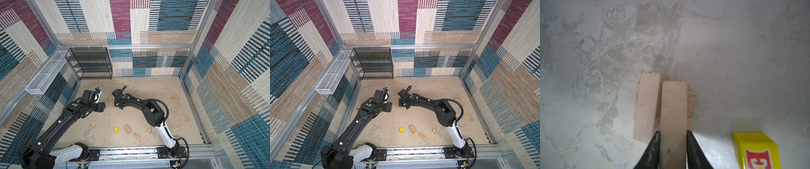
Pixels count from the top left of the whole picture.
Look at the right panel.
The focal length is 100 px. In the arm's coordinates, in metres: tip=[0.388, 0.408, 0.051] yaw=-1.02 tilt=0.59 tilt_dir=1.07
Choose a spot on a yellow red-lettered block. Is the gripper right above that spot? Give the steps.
Yellow red-lettered block: at (756, 151)
Spot straight below the gripper: (672, 137)
Offset right in the picture ≈ 0.074 m
Offset up in the picture ≈ -0.006 m
Picture right, in the arm's axes = (cos(yaw), sin(yaw)) = (cos(-1.02), sin(-1.02)) = (0.523, -0.852)
Picture up, in the arm's axes = (-sin(yaw), cos(yaw)) = (0.852, 0.523)
Move = offset right × picture right + offset up × picture up = 0.074 × (0.523, -0.852) + (-0.006) × (0.852, 0.523) = (0.034, -0.066) m
Goal = tip + move = (0.388, 0.408) + (0.034, -0.066) = (0.422, 0.342) m
Length of the move = √(0.034² + (-0.066)²) = 0.074 m
Lined up (within 0.02 m)? 0.074 ≥ 0.02, so no
